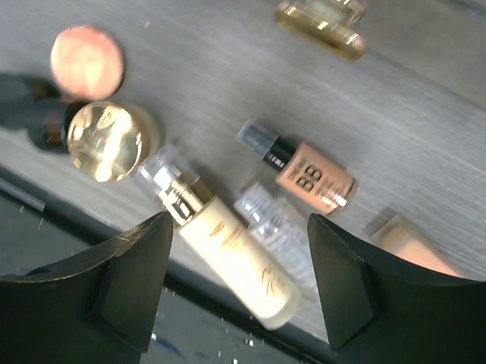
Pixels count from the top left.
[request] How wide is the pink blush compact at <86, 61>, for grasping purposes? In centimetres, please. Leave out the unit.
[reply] 5.9
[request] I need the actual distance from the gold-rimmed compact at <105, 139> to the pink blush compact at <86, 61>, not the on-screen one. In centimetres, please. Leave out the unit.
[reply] 7.4
